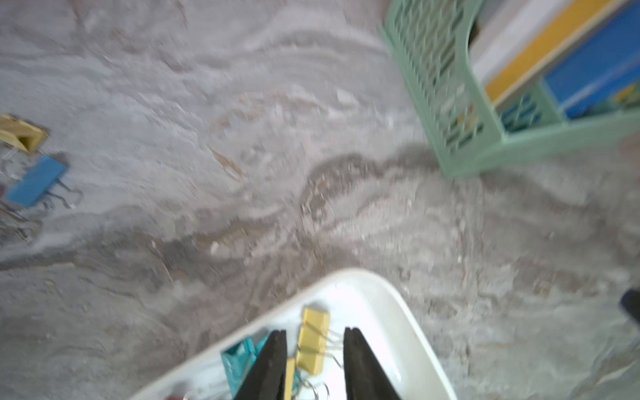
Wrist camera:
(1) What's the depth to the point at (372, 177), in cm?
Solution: 29.8
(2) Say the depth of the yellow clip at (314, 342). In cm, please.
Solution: 22.0
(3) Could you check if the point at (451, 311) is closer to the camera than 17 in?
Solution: yes
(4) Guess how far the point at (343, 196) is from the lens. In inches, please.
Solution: 11.2
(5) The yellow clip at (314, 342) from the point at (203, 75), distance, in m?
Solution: 0.332
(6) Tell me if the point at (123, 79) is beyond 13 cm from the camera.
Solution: yes
